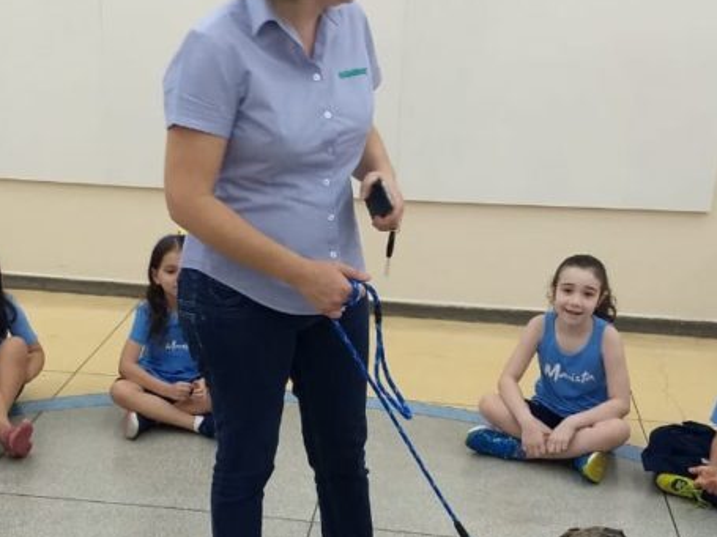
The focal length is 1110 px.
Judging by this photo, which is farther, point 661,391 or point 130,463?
point 661,391

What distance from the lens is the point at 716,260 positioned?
4.83 m

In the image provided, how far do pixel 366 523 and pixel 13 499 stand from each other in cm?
124

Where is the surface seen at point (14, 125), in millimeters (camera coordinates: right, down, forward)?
(-1521, -633, 4886)

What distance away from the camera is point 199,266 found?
2017mm

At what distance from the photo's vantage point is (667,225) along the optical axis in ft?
15.8

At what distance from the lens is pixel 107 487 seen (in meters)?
3.16

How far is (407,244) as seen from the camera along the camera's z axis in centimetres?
492

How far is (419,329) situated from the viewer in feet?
16.0

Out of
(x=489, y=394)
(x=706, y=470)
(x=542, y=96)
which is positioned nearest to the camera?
(x=706, y=470)

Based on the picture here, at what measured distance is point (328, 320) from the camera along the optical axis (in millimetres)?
2116

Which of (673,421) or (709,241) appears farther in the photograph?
(709,241)

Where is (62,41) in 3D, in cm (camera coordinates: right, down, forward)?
(-127, -97, 477)

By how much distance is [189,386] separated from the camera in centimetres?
358

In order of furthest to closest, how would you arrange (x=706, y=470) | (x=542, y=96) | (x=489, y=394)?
(x=542, y=96) → (x=489, y=394) → (x=706, y=470)

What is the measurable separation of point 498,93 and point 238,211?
288cm

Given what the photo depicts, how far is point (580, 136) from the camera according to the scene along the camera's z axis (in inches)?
185

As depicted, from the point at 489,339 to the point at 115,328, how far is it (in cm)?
159

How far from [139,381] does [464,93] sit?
6.32 feet

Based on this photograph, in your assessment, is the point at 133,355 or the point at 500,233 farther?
the point at 500,233

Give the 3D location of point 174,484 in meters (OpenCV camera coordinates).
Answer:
(-0.54, 0.64, 3.20)

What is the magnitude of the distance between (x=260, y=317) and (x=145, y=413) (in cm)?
163

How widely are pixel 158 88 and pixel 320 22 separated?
2.91m
